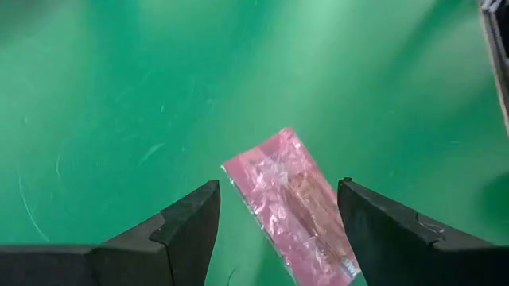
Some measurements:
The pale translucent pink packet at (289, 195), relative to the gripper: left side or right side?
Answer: Easy: right.
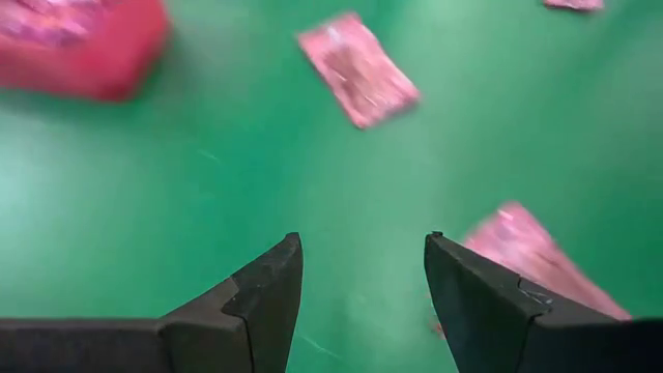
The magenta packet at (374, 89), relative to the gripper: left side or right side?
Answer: Easy: right.
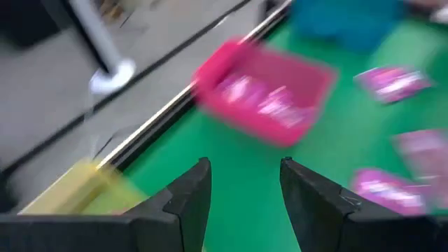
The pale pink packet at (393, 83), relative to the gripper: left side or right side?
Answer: Easy: right.
